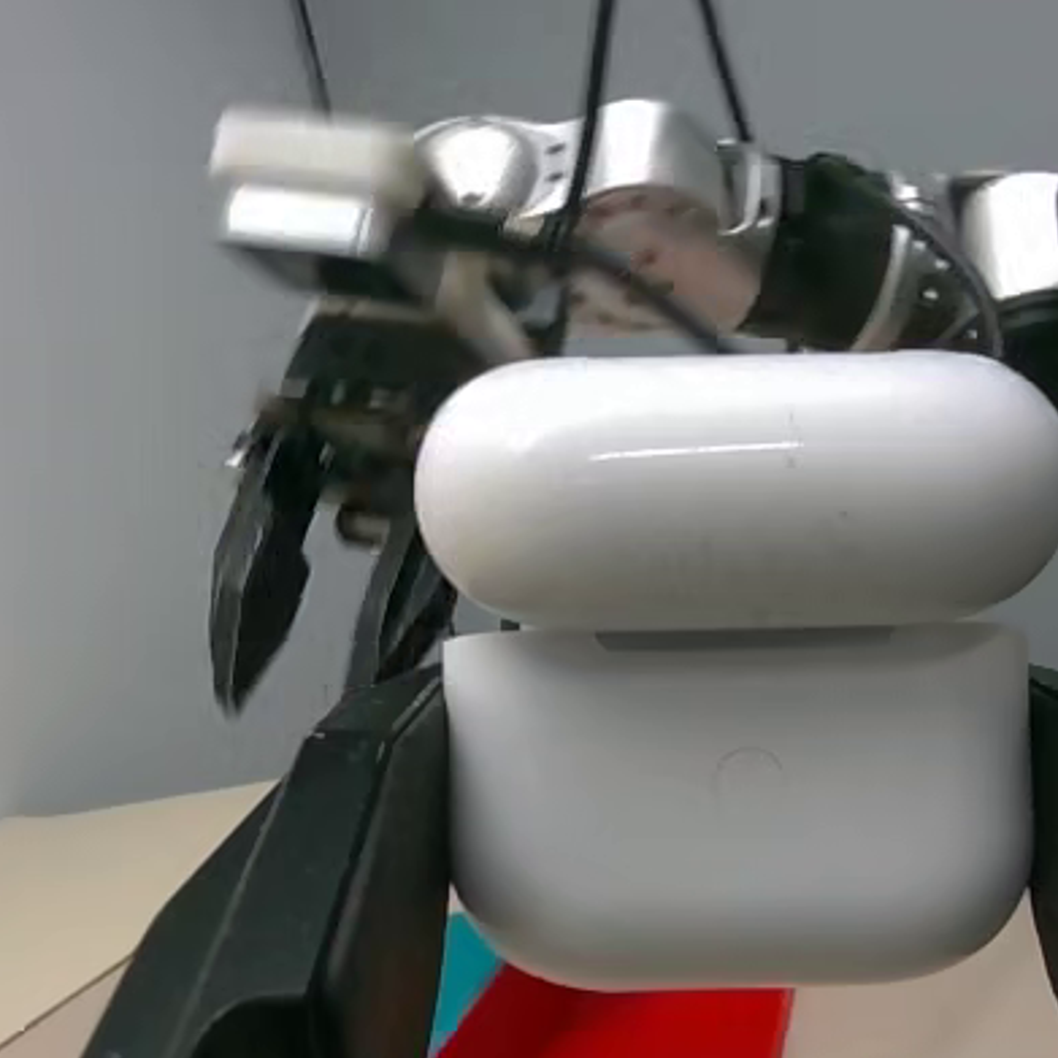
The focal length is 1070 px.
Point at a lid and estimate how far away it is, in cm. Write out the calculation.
Pixel: (742, 496)
Opposite edges: (742, 354), (748, 627)
Apparent size = sqrt((748 - 742)**2 + (627 - 354)**2) = 273 px
Actual size ~ 2.0 cm
Depth = focal length * actual size / apparent size = 1070 * 2.0 / 273 = 7.8 cm
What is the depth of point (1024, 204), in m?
0.344
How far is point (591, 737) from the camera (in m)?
0.087
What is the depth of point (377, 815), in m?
0.074
